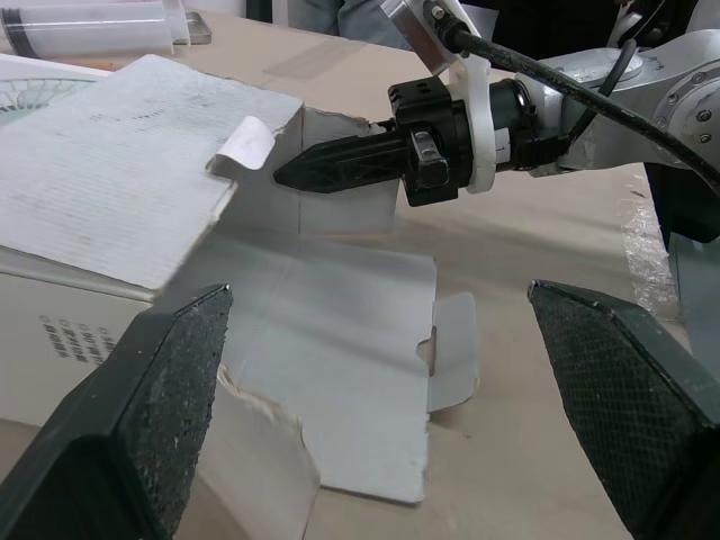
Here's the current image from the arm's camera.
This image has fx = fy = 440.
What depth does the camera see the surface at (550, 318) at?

4 inches

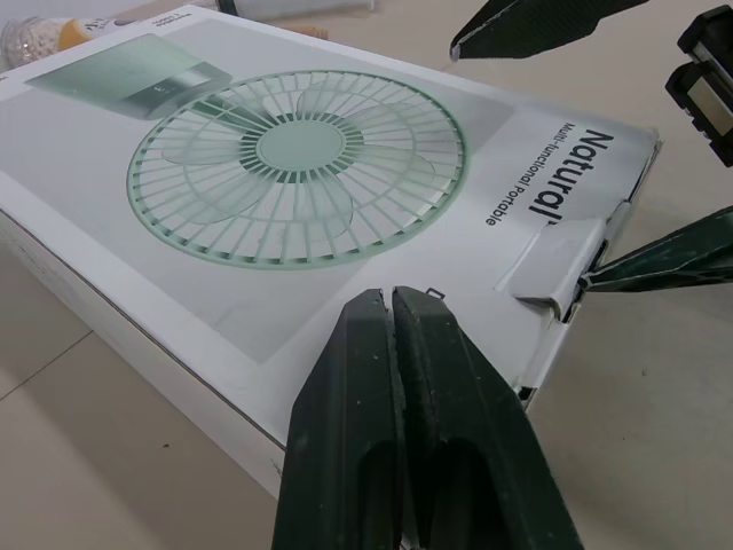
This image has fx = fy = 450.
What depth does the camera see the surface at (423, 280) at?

4 inches

